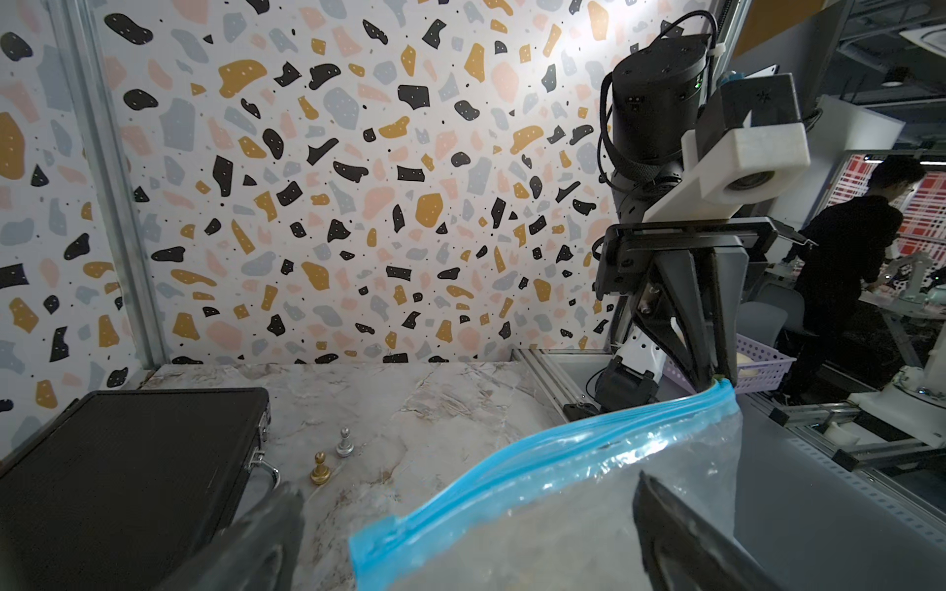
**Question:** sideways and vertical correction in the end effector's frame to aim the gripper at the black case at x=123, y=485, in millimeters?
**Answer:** 335 mm left / 203 mm down.

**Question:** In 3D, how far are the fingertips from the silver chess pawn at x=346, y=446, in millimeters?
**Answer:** Roughly 436 mm.

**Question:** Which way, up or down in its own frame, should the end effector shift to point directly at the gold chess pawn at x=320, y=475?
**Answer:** Down.

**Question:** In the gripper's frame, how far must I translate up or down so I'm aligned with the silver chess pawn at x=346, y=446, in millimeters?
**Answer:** 291 mm down.

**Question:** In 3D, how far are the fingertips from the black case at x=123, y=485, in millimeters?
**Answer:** Roughly 421 mm.

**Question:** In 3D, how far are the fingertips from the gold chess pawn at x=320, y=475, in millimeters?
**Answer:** Roughly 411 mm.

